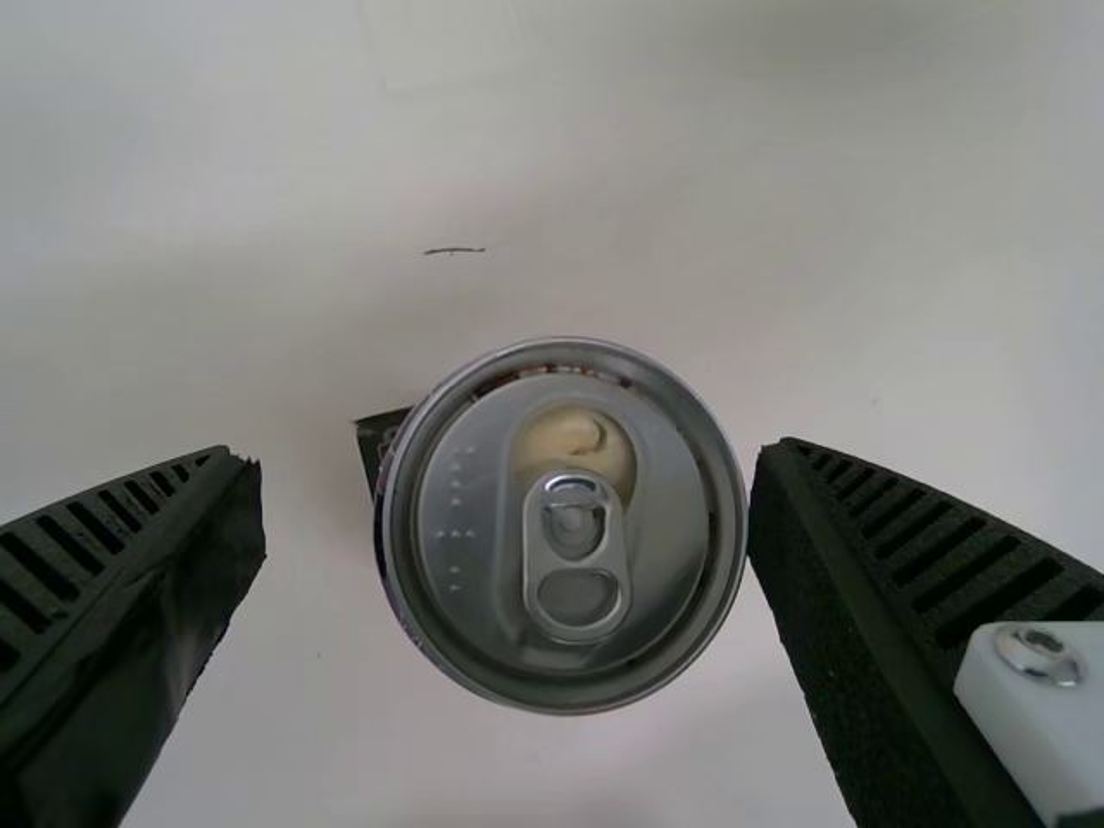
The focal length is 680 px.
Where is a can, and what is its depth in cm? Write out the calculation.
Pixel: (561, 501)
Edges: (560, 338), (560, 713)
Size in pixels = 713 - 338 = 375 px
Real size ≈ 5.5 cm
Depth = focal length * real size / size in pixels = 680 * 5.5 / 375 = 10.0 cm
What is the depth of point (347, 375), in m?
0.24
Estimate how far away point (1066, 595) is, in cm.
7.4
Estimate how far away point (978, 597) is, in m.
0.08
